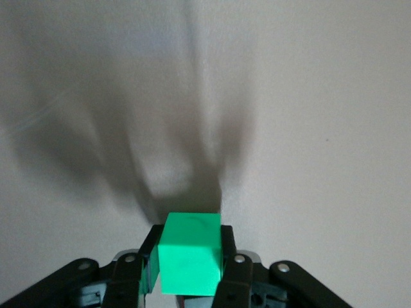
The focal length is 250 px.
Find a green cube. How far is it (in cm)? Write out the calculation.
Pixel: (191, 261)
Endpoints: (189, 213), (189, 295)
Size in the image = 295 - 213 = 82 px
Physical size ≈ 4.7 cm
Distance = focal length × physical size / size in the image = 250 × 4.7 / 82 = 14.3 cm
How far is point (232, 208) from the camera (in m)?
0.176
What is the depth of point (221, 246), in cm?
13.6
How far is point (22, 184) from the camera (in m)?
0.150
